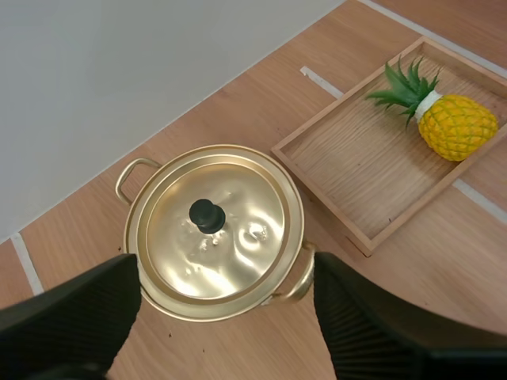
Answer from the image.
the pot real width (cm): 16.8
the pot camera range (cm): 27.5
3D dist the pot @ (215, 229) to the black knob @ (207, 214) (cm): 2.2
